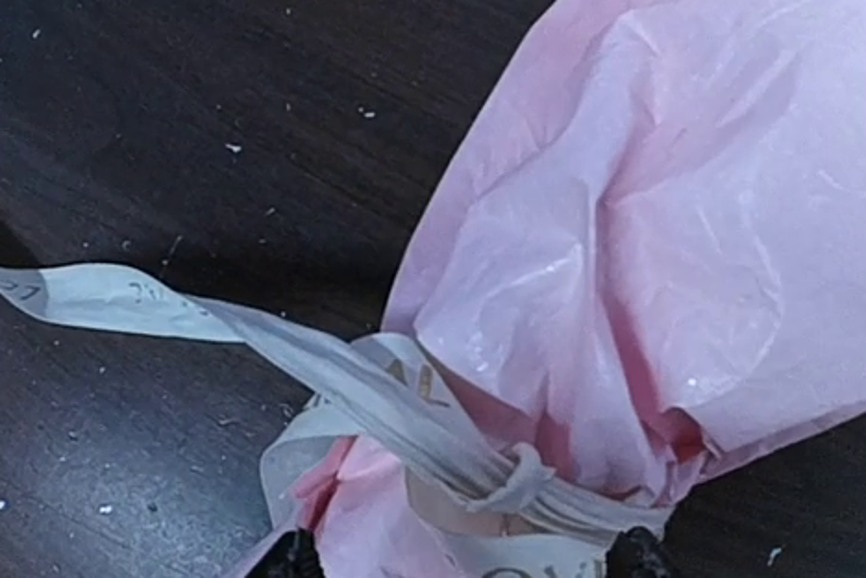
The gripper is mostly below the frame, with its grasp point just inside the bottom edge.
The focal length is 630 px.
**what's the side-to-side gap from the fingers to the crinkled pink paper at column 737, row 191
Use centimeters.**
5.1 cm right

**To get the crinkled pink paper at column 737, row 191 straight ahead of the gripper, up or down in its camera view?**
up

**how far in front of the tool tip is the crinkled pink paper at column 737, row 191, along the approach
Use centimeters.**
roughly 4.1 cm

